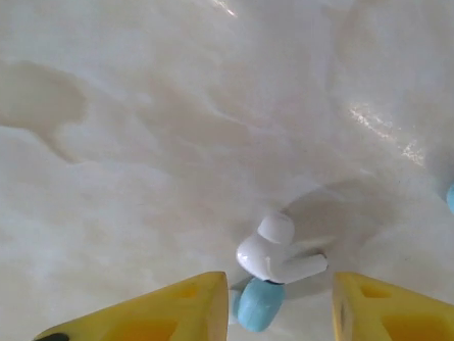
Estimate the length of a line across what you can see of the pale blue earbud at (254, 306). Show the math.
Real span ≈ 1.8 cm
Edge pixels: (249, 330), (260, 280)
Span in pixels = √((260 − 249)² + (330 − 280)²) = 51 px
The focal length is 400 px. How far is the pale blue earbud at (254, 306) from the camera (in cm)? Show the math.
Distance from the camera = focal length × real span ÷ span in pixels = 400 × 1.8 ÷ 51 = 14.1 cm
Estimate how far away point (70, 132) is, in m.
0.13
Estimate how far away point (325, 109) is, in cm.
13.0
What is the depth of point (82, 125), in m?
0.13
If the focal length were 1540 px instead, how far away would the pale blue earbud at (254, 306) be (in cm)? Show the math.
Distance from the camera = focal length × real span ÷ span in pixels = 1540 × 1.8 ÷ 51 = 54.4 cm
